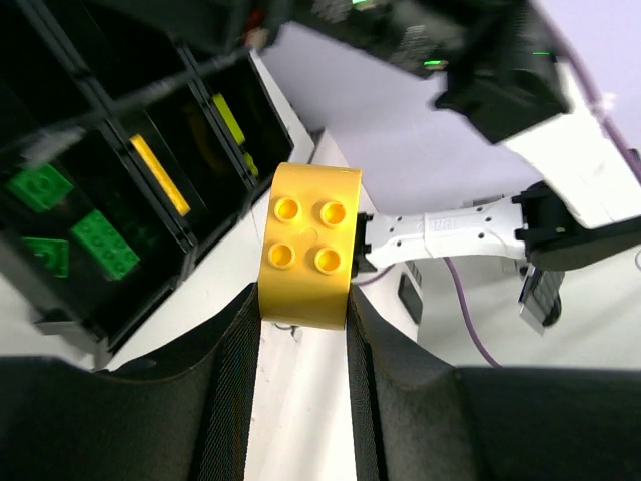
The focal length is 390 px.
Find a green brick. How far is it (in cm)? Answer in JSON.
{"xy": [96, 234], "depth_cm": 36.9}
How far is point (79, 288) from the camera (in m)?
0.356
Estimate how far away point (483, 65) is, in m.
0.235
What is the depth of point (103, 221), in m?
0.377
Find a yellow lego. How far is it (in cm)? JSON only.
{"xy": [307, 250], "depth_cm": 13.4}
